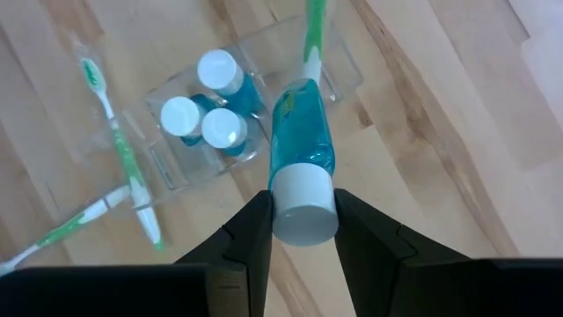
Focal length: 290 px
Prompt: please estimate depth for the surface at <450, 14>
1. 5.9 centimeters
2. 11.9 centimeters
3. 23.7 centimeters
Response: 3

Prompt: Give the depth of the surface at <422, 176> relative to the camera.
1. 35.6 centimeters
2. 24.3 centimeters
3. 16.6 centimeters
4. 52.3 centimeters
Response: 2

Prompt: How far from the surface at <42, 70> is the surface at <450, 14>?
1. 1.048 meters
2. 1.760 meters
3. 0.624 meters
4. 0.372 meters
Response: 4

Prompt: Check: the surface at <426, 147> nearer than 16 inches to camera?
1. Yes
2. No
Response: 1

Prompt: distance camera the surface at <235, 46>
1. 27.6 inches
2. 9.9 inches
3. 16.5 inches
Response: 2

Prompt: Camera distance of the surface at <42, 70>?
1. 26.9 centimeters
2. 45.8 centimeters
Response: 1

